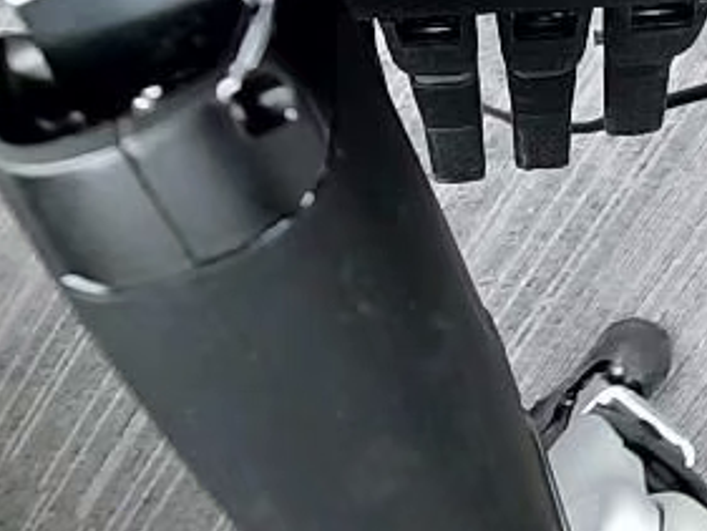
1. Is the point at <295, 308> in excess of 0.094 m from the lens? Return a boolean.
false
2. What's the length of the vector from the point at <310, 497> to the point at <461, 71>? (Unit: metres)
approx. 0.080 m
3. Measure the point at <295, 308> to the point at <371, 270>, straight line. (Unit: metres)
approx. 0.008 m
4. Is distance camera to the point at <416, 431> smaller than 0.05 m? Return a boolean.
false
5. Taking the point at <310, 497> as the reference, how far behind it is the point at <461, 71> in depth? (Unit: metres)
approx. 0.053 m
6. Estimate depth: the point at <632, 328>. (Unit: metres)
approx. 0.560 m
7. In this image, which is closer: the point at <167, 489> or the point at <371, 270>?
the point at <371, 270>
